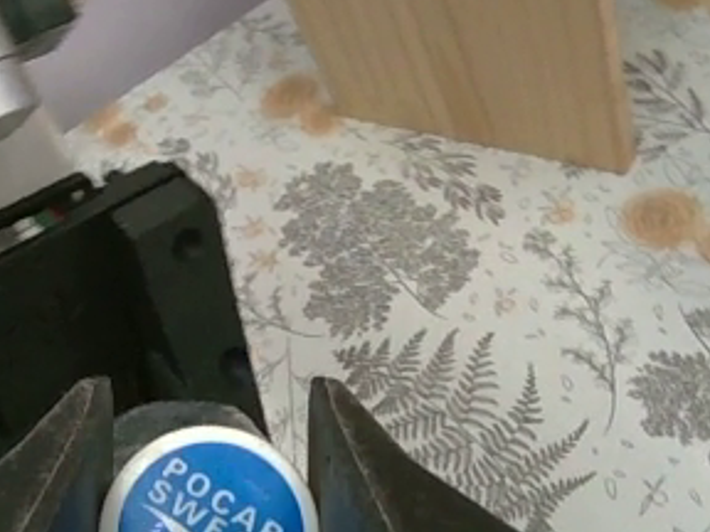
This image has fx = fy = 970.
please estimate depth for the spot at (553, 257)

55.1 centimeters or so.

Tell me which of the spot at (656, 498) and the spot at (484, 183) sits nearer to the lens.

The spot at (656, 498) is closer.

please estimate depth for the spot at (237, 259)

Depth: 62.4 centimeters.

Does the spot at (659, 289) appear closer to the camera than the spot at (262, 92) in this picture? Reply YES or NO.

YES.

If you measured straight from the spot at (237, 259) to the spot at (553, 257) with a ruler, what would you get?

Straight line: 19.7 centimeters.

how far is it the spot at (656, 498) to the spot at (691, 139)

They're about 21.5 centimeters apart.

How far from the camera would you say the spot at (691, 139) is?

It's 57.0 centimeters away.

